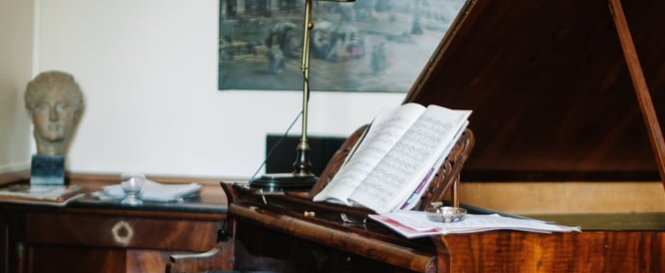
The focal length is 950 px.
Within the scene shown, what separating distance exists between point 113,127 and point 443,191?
2.70m

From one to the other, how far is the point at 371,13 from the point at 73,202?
1606 millimetres

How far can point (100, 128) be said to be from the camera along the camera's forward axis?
4.65 metres

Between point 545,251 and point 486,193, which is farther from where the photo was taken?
point 486,193

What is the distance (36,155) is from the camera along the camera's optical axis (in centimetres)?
432

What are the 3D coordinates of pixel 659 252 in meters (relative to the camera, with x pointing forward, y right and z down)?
(2.12, 0.75, 0.26)

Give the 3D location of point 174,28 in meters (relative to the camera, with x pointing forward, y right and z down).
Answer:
(4.61, -0.75, -0.52)

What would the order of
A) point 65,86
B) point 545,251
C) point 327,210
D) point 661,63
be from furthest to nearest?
1. point 65,86
2. point 661,63
3. point 327,210
4. point 545,251

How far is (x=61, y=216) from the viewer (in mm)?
4042

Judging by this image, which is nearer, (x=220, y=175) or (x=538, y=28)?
(x=538, y=28)

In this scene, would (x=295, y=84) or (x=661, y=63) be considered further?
(x=295, y=84)

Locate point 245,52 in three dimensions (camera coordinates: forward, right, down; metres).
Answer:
(4.57, -0.41, -0.40)

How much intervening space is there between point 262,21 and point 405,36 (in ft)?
2.24

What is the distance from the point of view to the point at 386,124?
8.43 ft

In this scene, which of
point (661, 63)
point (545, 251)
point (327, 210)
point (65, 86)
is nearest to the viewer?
point (545, 251)

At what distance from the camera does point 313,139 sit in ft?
13.0

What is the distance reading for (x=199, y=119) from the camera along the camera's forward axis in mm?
4634

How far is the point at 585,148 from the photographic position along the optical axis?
3554 millimetres

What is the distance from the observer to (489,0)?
2475mm

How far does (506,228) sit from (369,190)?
485mm

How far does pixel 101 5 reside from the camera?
4.62m

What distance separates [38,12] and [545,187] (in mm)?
2535

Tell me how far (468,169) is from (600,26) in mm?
851
